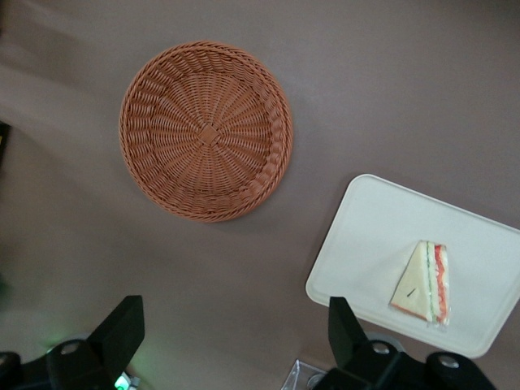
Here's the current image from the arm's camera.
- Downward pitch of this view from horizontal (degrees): 79°
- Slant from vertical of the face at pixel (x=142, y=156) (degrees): 34°
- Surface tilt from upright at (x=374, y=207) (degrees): 89°
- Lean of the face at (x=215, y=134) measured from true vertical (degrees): 84°
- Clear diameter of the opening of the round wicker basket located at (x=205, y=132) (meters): 0.274 meters
